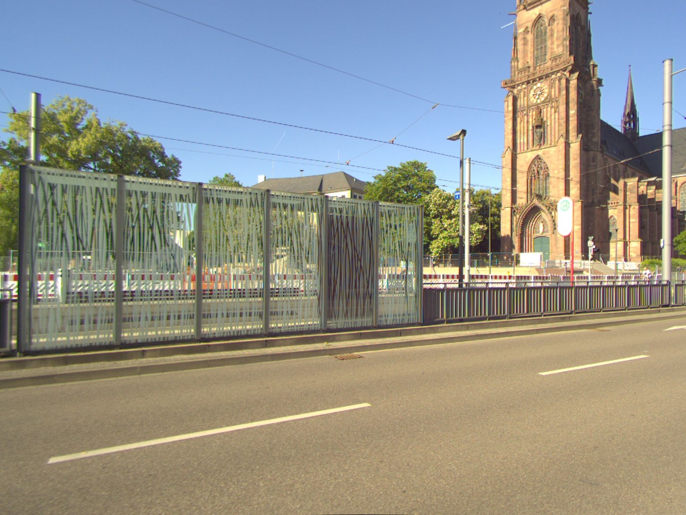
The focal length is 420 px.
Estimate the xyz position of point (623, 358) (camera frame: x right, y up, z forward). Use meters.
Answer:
(4.77, -1.64, 6.92)

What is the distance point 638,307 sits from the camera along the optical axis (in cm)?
1379

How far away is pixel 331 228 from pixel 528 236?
228ft

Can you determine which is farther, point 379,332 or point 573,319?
point 573,319

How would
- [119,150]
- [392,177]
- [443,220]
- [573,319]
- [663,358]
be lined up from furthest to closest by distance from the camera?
1. [392,177]
2. [443,220]
3. [119,150]
4. [573,319]
5. [663,358]

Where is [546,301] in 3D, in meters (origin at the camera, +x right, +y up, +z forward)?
(5.83, -1.19, 11.77)

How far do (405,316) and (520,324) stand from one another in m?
3.08

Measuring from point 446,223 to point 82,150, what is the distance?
47.3 m

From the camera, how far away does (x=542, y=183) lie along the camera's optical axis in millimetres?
69101

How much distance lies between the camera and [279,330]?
8.24 meters

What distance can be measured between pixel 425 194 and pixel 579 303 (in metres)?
53.8

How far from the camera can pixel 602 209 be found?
69554 millimetres

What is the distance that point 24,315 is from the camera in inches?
250

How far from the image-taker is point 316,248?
8550 millimetres

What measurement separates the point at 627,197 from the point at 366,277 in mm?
74928

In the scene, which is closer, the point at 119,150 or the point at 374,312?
the point at 374,312

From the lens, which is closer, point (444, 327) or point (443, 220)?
point (444, 327)

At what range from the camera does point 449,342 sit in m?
8.80

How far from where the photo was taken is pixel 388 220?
9.09 metres

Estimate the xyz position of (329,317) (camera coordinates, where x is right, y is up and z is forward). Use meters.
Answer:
(-0.28, -1.22, 8.90)

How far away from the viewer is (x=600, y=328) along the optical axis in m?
10.7

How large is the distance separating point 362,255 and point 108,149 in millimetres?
54828

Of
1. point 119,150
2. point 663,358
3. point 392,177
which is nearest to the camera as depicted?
point 663,358
